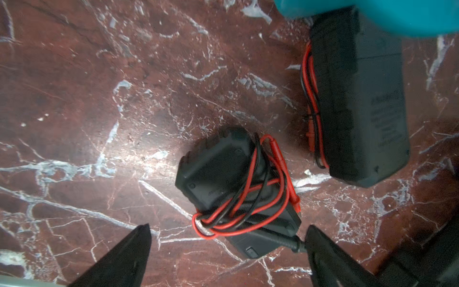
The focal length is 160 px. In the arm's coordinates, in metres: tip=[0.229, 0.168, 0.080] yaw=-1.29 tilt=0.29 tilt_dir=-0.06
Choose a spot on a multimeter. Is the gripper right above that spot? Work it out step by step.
Multimeter: at (223, 179)
Where the gripper would land: (223, 209)
Offset right in the picture ≈ 0.001 m
Offset up in the picture ≈ 0.019 m
Picture right, in the arm's axes = (cos(yaw), sin(yaw)) = (cos(-1.29), sin(-1.29)) = (0.277, -0.961)
Picture up, in the arm's axes = (-sin(yaw), cos(yaw)) = (0.961, 0.277)
Move = offset right · picture right + offset up · picture up = 0.001 · (0.277, -0.961) + 0.019 · (0.961, 0.277) = (0.019, 0.004) m
New position = tip + move = (0.229, 0.168) + (0.019, 0.004) = (0.248, 0.172) m
Distance to move = √(0.019² + 0.004²) = 0.019 m
Lined up (within 0.02 m)? 0.019 < 0.02, so yes
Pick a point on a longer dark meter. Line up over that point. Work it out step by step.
Longer dark meter: at (360, 99)
Where the gripper would land: (223, 209)
Offset right in the picture ≈ 0.089 m
Offset up in the picture ≈ 0.073 m
Picture right, in the arm's axes = (cos(yaw), sin(yaw)) = (cos(-1.29), sin(-1.29)) = (0.277, -0.961)
Picture up, in the arm's axes = (-sin(yaw), cos(yaw)) = (0.961, 0.277)
Move = offset right · picture right + offset up · picture up = 0.089 · (0.277, -0.961) + 0.073 · (0.961, 0.277) = (0.095, -0.065) m
New position = tip + move = (0.229, 0.168) + (0.095, -0.065) = (0.324, 0.103) m
Distance to move = √(0.095² + (-0.065)²) = 0.115 m
Lined up before moving (within 0.02 m)? 0.115 ≥ 0.02, so no
